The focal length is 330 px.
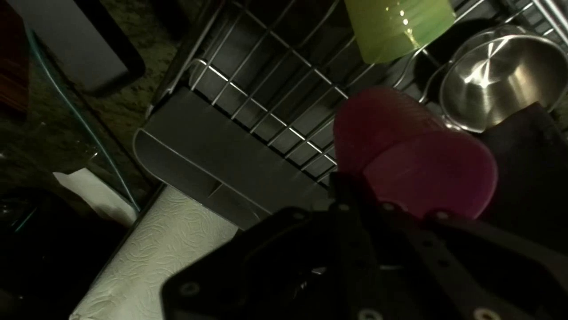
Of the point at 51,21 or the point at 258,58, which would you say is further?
the point at 258,58

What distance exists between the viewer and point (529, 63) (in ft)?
0.88

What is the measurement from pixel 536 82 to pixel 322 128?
21.9 cm

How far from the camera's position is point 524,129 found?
0.906 feet

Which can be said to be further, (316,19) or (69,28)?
(316,19)

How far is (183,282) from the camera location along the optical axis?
0.287 ft

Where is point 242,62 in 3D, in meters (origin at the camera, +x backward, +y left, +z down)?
(-0.375, 0.051, -0.113)

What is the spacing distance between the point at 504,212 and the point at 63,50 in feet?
1.18

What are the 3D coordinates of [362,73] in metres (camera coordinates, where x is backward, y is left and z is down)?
(-0.354, -0.083, -0.095)

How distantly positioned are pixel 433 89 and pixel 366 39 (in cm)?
13.2

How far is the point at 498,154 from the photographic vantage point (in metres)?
0.29

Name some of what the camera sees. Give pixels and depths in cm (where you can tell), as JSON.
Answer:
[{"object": "green cup", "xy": [400, 31], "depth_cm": 23.9}, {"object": "shiny metal bowl", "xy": [501, 84], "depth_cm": 29.0}, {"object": "pink cup", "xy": [430, 171]}, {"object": "grey caddy", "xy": [230, 151], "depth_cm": 39.3}]

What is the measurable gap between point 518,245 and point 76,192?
33.12 inches

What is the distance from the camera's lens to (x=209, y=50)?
0.37m

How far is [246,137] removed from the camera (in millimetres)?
429

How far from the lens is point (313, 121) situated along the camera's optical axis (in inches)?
16.27

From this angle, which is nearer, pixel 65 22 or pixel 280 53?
pixel 65 22

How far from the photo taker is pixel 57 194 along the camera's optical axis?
793 mm
